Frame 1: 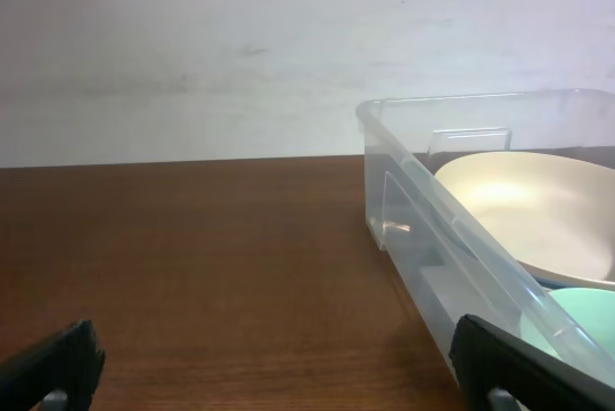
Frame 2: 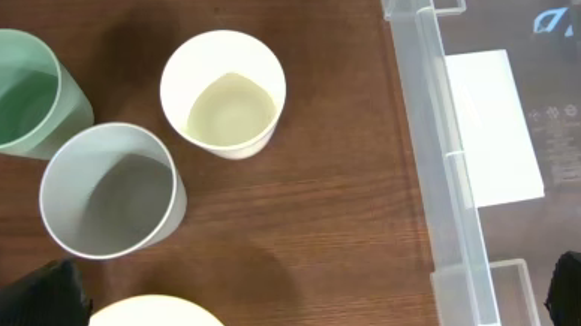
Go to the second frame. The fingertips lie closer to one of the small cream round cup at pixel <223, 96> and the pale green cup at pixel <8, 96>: the small cream round cup.
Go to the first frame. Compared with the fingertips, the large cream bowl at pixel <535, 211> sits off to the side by 269 millimeters to the right.
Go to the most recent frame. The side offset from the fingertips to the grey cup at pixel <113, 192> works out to 151 millimeters to the left.
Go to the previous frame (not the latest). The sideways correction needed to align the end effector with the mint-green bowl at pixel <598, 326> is 209 millimeters to the right.
